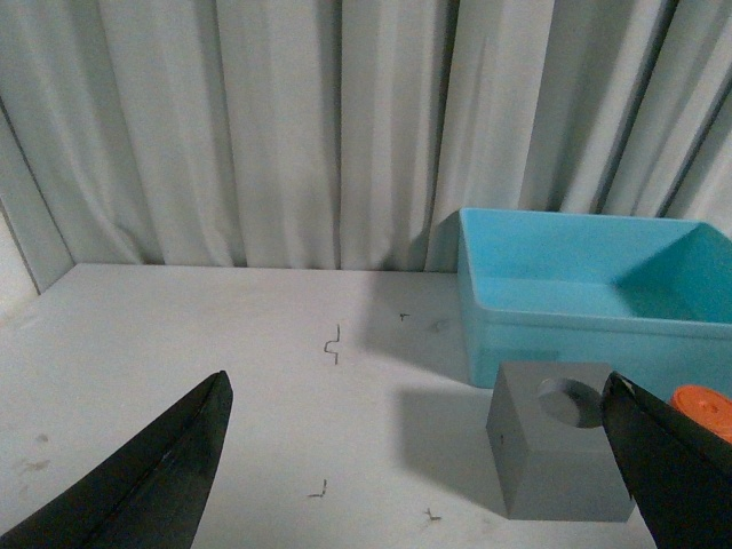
Going straight from the spot at <639, 63> to the round-recess cube at <557, 456> covers forty-four centimetres.
From where the picture was taken, the round-recess cube at <557, 456> is about thirty centimetres away.
Given the spot at <104, 523> and the spot at <245, 53>, the farther one from the lens is the spot at <245, 53>.
